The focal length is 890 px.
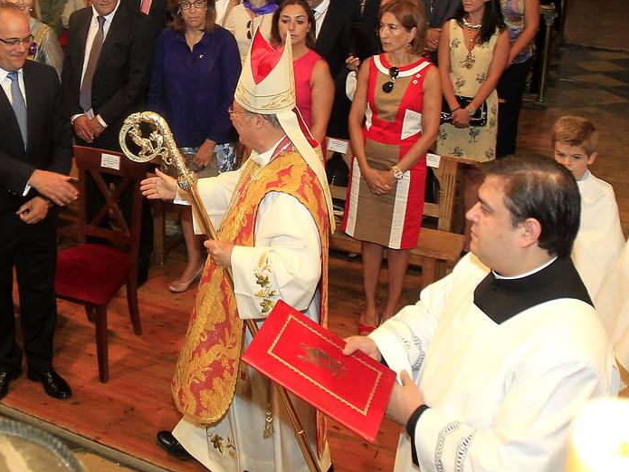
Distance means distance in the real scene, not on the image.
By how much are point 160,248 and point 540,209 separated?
12.5ft

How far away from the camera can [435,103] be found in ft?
14.5

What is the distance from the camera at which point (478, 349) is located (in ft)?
6.94

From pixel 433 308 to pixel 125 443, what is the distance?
1.89 m

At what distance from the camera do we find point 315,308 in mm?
3294

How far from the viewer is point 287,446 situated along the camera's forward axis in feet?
11.1

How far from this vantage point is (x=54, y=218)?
3.97m

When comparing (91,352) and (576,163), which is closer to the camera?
(576,163)

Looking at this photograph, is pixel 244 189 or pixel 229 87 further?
pixel 229 87

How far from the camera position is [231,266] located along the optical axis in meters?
2.93

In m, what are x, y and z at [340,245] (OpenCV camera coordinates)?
(0.16, 0.05, 5.42)

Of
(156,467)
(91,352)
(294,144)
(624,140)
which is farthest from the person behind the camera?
(624,140)

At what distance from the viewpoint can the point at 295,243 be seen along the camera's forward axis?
2914 millimetres

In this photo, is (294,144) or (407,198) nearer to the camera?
(294,144)

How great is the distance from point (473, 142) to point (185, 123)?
76.8 inches

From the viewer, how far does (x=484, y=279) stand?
2.20m

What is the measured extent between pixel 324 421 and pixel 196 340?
0.59 m

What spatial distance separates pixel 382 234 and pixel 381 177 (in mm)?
320

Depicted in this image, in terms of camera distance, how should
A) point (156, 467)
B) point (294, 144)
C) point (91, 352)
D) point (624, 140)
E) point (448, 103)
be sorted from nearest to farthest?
point (294, 144)
point (156, 467)
point (91, 352)
point (448, 103)
point (624, 140)

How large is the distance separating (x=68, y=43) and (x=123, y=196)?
961 millimetres

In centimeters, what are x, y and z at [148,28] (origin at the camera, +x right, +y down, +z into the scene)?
(-95, -119, 497)

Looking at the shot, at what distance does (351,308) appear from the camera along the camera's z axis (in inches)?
200

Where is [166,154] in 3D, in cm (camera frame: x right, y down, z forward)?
(-53, -30, 317)
